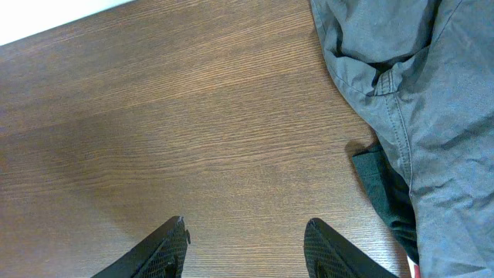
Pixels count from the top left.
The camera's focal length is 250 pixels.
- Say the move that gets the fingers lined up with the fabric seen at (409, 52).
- Right: 6.1 inches, up: 1.8 inches.
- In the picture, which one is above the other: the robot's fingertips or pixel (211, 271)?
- The robot's fingertips.
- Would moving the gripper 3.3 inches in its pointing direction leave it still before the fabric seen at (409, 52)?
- Yes.
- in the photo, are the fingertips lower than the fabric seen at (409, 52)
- Yes.
